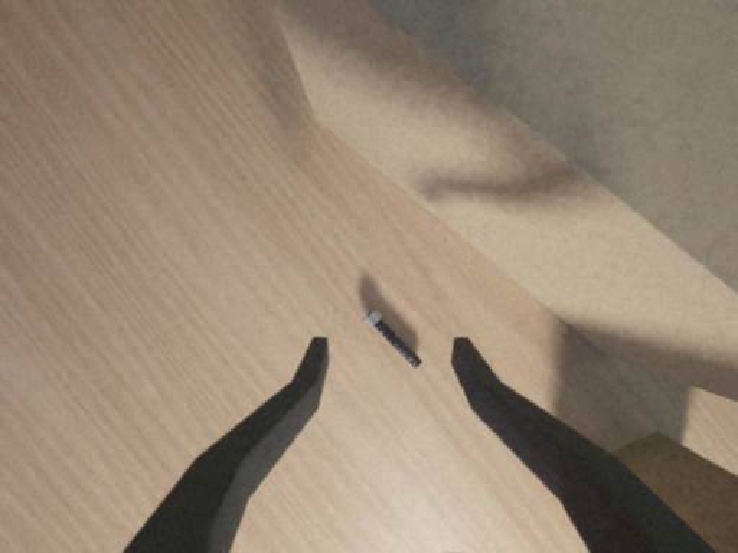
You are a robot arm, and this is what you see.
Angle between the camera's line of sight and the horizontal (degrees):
89
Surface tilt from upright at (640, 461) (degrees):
0
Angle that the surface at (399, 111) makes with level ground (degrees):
90
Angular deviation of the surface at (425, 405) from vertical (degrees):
90
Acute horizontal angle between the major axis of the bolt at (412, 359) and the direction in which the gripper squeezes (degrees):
46
